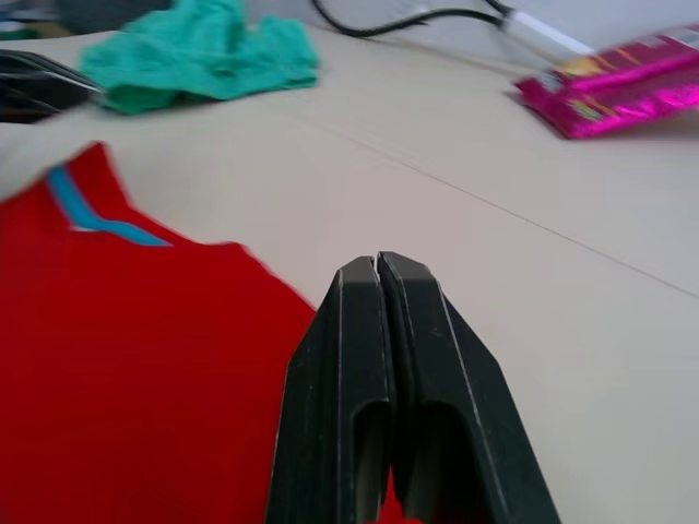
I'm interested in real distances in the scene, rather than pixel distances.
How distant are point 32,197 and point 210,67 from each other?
248 mm

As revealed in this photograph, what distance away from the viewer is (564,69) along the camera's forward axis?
419 mm

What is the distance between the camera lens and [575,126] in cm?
35.9

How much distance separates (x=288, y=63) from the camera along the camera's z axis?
1.673ft

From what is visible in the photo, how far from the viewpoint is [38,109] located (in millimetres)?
237

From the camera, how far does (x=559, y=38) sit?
0.48m

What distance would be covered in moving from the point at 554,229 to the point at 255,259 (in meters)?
0.17

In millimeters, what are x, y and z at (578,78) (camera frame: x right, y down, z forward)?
(215, -171, 400)

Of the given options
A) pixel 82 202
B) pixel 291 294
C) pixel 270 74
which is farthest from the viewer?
pixel 270 74

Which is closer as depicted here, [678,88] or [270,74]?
[678,88]

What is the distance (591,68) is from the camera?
408mm

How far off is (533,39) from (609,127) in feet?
0.66

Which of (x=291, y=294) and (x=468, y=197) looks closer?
(x=291, y=294)

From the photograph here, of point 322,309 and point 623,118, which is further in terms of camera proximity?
point 623,118

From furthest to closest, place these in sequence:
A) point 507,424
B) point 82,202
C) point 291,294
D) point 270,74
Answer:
point 270,74 > point 82,202 > point 291,294 > point 507,424

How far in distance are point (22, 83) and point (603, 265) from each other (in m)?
0.32

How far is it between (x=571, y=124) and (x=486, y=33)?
228mm

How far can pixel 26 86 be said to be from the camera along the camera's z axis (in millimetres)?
226

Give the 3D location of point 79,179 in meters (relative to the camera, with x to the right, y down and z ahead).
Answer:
(-0.181, -0.053, 0.282)

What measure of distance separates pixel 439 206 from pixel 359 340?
8.58 inches

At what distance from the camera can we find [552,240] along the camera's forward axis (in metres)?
0.23

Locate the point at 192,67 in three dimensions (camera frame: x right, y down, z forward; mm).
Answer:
(-157, -191, 423)

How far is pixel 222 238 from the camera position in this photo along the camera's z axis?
9.29 inches
